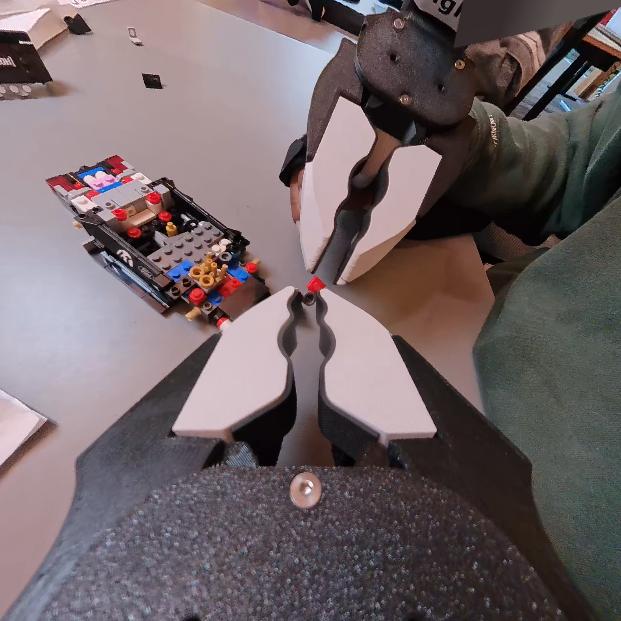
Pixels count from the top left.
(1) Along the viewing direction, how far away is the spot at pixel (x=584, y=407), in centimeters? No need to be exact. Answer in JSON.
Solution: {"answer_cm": 15}
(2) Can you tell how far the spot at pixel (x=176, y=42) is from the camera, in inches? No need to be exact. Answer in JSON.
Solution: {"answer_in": 13}
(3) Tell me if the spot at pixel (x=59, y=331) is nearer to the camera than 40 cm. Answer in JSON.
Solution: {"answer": true}
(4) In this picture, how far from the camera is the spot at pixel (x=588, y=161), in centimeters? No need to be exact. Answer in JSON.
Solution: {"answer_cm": 26}
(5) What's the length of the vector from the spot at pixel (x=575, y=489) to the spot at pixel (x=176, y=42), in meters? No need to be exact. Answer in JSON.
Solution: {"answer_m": 0.56}
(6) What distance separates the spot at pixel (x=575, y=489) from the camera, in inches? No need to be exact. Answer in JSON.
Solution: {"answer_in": 6}
